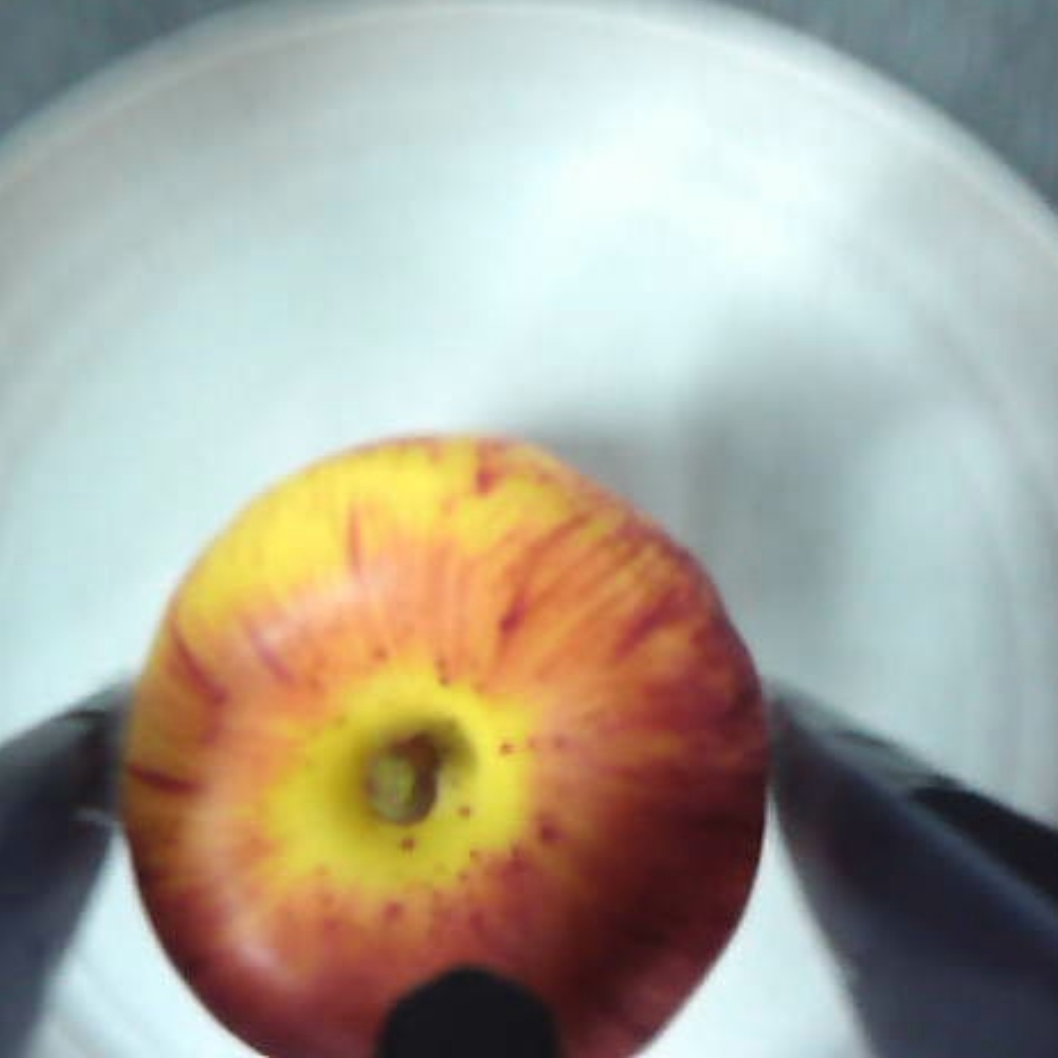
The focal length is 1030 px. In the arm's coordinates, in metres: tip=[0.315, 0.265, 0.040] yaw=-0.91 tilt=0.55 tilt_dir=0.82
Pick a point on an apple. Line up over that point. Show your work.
Apple: at (445, 865)
Spot straight below the gripper: (450, 705)
Error right in the picture ≈ 0.002 m
Error up in the picture ≈ -0.013 m
Picture right, in the arm's axes = (cos(yaw), sin(yaw)) = (cos(-0.91), sin(-0.91)) = (0.614, -0.790)
Picture up, in the arm's axes = (-sin(yaw), cos(yaw)) = (0.790, 0.614)
Move = error right · picture right + error up · picture up = 0.002 · (0.614, -0.790) + (-0.013) · (0.790, 0.614) = (-0.009, -0.010) m
Target = tip + move = (0.315, 0.265) + (-0.009, -0.010) = (0.306, 0.255) m
Length of the move = √((-0.009)² + (-0.010)²) = 0.013 m
Lined up before moving (within 0.02 m)? 0.013 < 0.02, so yes
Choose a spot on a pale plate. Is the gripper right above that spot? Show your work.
Pale plate: at (844, 375)
Spot straight below the gripper: (450, 705)
Error right in the picture ≈ 0.058 m
Error up in the picture ≈ 0.051 m
Picture right, in the arm's axes = (cos(yaw), sin(yaw)) = (cos(-0.91), sin(-0.91)) = (0.614, -0.790)
Picture up, in the arm's axes = (-sin(yaw), cos(yaw)) = (0.790, 0.614)
Move = error right · picture right + error up · picture up = 0.058 · (0.614, -0.790) + 0.051 · (0.790, 0.614) = (0.076, -0.015) m
Target = tip + move = (0.315, 0.265) + (0.076, -0.015) = (0.391, 0.250) m
Length of the move = √(0.076² + (-0.015)²) = 0.077 m
Lined up (within 0.02 m)? 0.077 ≥ 0.02, so no
